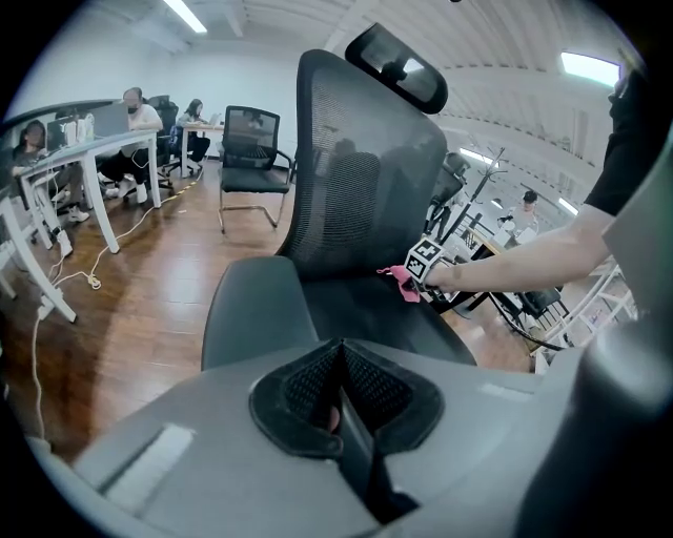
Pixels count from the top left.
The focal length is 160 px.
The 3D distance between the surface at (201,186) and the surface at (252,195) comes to 29 in.
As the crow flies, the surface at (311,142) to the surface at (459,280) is 17 in.
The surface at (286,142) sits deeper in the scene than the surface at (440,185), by 48 in.
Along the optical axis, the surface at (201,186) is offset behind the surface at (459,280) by 47 in.
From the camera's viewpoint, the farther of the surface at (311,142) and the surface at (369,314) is the surface at (369,314).
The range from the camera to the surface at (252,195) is 65 in.
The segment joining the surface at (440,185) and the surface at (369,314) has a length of 55 in.
